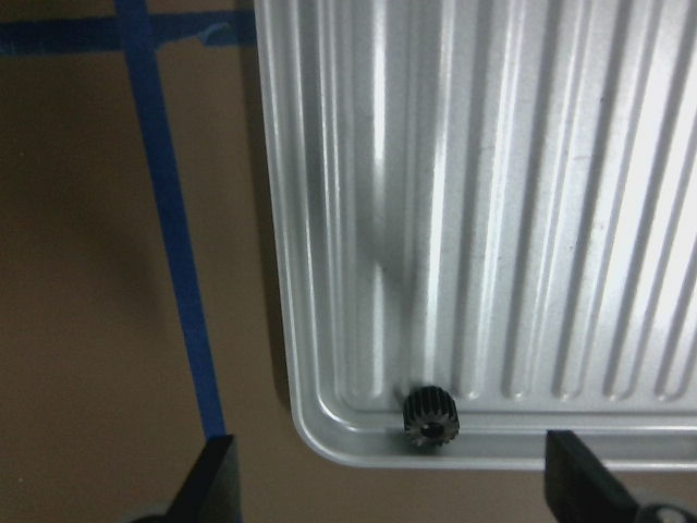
To line the gripper up with the metal tray at [482, 160], it needs to move 1.3in right.
To line the gripper up with the gear at [431, 424], it needs to move 0.8in right.
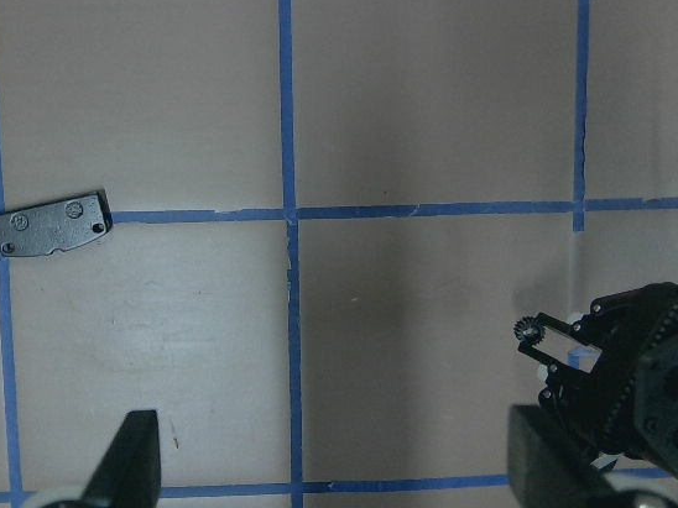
To line the gripper up with the gear at [527, 329], it needs to move 6.9in right.
